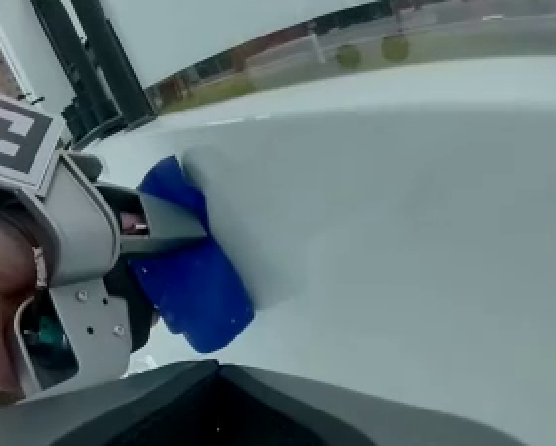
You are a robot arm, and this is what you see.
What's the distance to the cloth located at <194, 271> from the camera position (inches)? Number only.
7.7
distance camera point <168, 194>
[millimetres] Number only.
202
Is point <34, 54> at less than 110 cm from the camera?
No
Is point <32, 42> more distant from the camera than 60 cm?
Yes
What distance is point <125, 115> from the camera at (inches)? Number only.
12.0
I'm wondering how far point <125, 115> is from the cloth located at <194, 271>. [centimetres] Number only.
22.8
